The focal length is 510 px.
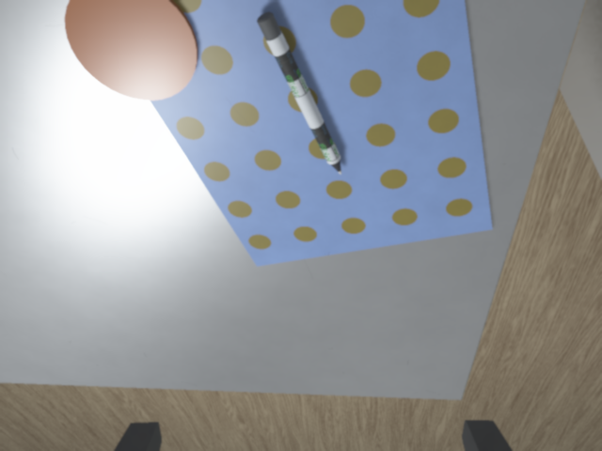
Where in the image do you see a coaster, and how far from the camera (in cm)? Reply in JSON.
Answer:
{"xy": [134, 45], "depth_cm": 35.7}

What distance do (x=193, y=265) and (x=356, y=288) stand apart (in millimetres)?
179

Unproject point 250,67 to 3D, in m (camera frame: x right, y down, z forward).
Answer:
(-0.036, -0.114, 0.366)

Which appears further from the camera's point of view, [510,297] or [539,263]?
[510,297]

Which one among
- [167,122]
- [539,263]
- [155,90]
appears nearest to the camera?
[155,90]

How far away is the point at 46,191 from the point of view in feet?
1.588

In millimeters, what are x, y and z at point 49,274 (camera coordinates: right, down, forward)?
(-289, 57, 587)

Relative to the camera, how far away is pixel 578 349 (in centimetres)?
210.6

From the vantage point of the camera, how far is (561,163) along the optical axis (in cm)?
140.9

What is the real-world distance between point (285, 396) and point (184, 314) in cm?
219.0

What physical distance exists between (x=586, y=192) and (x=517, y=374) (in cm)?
113.3

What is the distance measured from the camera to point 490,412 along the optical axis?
2.608 metres

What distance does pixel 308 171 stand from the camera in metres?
0.435

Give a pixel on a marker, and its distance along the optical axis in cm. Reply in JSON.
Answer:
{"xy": [298, 87], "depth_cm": 36.2}

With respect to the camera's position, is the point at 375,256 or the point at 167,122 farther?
the point at 375,256

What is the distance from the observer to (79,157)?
44.8 centimetres

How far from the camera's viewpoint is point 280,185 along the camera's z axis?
0.450 meters

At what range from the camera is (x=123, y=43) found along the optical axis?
1.170 feet

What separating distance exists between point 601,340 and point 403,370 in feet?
5.712
